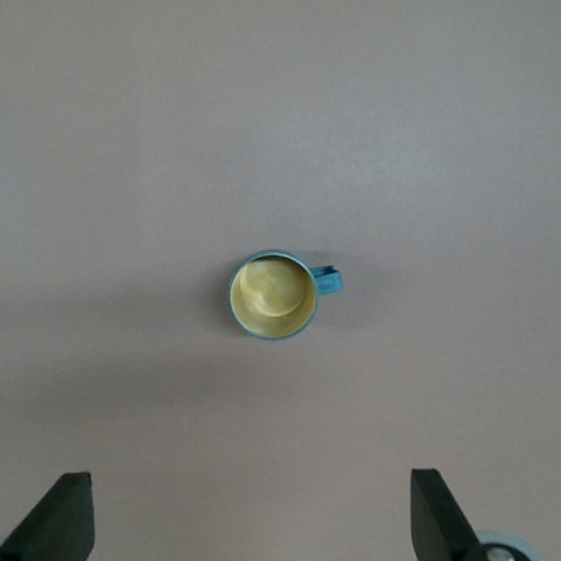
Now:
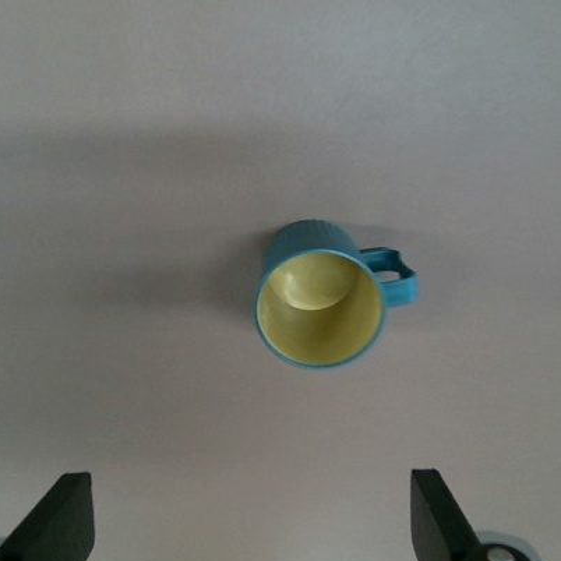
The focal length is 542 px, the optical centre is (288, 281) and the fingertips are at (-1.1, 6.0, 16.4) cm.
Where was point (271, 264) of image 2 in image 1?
[239, 270]
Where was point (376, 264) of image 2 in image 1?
[317, 276]
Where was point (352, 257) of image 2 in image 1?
[293, 258]
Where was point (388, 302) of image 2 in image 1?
[320, 290]
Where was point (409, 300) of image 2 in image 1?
[336, 289]
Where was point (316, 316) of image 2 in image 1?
[278, 319]
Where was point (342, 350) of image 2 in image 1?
[293, 329]
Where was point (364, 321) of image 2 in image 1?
[307, 310]
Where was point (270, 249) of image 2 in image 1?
[240, 269]
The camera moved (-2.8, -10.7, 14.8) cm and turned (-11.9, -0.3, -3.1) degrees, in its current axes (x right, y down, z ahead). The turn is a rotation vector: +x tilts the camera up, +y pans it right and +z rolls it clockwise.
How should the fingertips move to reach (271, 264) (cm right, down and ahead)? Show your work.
Same point in image 1: (239, 270)
Lens distortion: small
Corrected for the turn = (239, 270) rotated by (11.9, 0.3, 3.1) degrees = (244, 153)
Disparity in y = 153 - 264 = -111 px
Pixels from centre = 153 - 281 = -128 px
Depth = (focal length · move down - pixels from centre · move ahead) / disparity = (542 · (-10.7) - (-128) · 14.8) / (-111) = (-5799.4 - (-1894.4)) / (-111) = -3905 / (-111) = 35.2 cm
Right of the camera = (x - centre x) · depth / focal length = (271 - 288) · 35.2 / 542 = -1.1 cm
Down from the camera = (y - centre y) · depth / focal length = (264 - 281) · 35.2 / 542 = -1.1 cm
Offset = (right, down, depth) - fingertips = (-1.1, -1.1, 35.2) - (-1.1, 6.0, 16.4) = (0.0, -7.1, 18.8) cm
Between the fingers? no
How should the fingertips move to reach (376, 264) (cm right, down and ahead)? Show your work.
Same point in image 1: (317, 276)
Lens distortion: small
Corrected for the turn = (317, 276) rotated by (11.9, 0.3, 3.1) degrees = (324, 163)
Disparity in y = 163 - 264 = -101 px
Pixels from centre = 163 - 281 = -118 px
Depth = (focal length · move down - pixels from centre · move ahead) / disparity = (542 · (-10.7) - (-118) · 14.8) / (-101) = (-5799.4 - (-1746.4)) / (-101) = -4053 / (-101) = 40.1 cm
Right of the camera = (x - centre x) · depth / focal length = (376 - 288) · 40.1 / 542 = 6.5 cm
Down from the camera = (y - centre y) · depth / focal length = (264 - 281) · 40.1 / 542 = -1.3 cm
Offset = (right, down, depth) - fingertips = (6.5, -1.3, 40.1) - (-1.1, 6.0, 16.4) = (7.6, -7.3, 23.7) cm
Between the fingers? no
